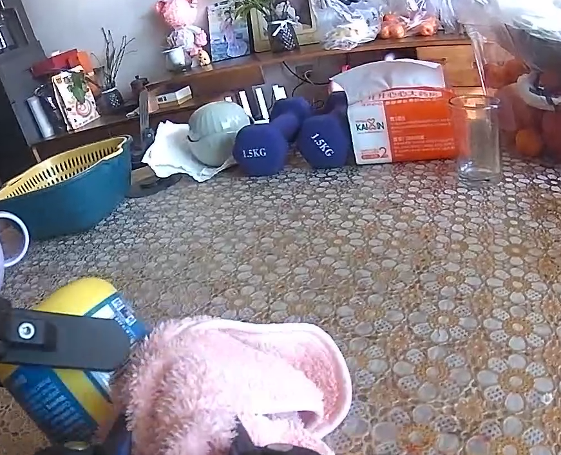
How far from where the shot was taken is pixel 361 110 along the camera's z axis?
50.8 cm

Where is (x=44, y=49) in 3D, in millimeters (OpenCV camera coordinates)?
(-1297, -1099, 2432)

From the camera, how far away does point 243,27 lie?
201.0 centimetres

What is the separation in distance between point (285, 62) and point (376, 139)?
1571 millimetres

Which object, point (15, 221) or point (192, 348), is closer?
point (192, 348)

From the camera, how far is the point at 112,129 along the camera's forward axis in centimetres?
215.8

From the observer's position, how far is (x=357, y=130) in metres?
0.52

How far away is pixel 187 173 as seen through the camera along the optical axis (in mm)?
650

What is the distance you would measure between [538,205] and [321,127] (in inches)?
9.83

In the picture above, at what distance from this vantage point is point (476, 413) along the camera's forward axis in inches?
8.47

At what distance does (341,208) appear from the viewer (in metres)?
0.45

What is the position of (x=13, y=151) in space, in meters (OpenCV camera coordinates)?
(-1.518, -0.500, 2.473)

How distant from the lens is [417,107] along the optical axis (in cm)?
49.4

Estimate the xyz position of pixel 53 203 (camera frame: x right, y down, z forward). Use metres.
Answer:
(-0.253, -0.033, 0.501)

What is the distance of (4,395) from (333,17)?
1.59 m

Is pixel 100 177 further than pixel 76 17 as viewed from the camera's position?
No

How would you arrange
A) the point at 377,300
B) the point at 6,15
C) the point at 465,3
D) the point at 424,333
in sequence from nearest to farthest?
the point at 424,333 < the point at 377,300 < the point at 465,3 < the point at 6,15

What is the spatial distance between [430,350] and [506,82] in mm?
387

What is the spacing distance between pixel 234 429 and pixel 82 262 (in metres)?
0.41

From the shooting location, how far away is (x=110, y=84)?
7.716 feet

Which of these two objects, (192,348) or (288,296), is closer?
(192,348)

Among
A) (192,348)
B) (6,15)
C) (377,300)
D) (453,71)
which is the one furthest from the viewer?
(6,15)

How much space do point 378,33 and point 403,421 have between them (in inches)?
65.51
